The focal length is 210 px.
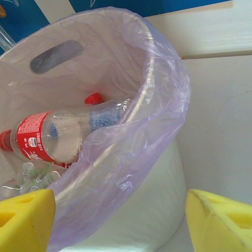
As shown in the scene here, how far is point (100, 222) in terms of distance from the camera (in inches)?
4.98

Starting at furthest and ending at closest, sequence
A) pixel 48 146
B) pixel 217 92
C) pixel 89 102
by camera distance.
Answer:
pixel 217 92
pixel 89 102
pixel 48 146

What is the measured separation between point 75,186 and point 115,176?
0.073ft

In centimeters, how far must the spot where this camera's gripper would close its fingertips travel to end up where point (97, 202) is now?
2.7

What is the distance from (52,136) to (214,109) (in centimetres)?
36.3

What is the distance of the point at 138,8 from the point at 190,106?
0.284m

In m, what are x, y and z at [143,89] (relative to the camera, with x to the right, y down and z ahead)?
(0.011, -0.023, 0.133)

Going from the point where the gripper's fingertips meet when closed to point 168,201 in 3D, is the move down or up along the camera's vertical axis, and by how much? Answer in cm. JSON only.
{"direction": "down", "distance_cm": 5.5}

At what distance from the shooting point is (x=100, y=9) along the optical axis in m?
0.231

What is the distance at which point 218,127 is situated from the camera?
42.7 cm

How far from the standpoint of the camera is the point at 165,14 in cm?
51.8

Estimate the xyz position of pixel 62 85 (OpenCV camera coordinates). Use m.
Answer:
(-0.104, -0.066, 0.332)

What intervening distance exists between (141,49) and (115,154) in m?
0.094

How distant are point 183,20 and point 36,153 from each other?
0.475 m

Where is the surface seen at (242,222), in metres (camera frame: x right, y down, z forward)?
(0.041, 0.034, 0.074)

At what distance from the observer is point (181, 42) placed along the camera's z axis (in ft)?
1.853

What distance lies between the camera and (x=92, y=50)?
11.42 inches

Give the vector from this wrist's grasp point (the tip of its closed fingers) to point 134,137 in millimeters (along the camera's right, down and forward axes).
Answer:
(7, -27, 24)

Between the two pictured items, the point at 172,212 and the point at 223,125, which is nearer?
the point at 172,212

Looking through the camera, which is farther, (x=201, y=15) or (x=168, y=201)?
(x=201, y=15)

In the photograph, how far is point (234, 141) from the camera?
1.305 ft

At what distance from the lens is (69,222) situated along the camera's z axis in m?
0.117

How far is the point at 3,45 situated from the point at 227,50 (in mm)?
819

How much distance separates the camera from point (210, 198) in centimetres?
8.2

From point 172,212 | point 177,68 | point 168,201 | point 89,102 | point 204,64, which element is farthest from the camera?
point 204,64

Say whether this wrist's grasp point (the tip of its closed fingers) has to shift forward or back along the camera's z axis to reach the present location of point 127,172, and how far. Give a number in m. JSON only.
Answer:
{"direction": "forward", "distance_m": 0.025}

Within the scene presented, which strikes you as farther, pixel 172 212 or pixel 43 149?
pixel 172 212
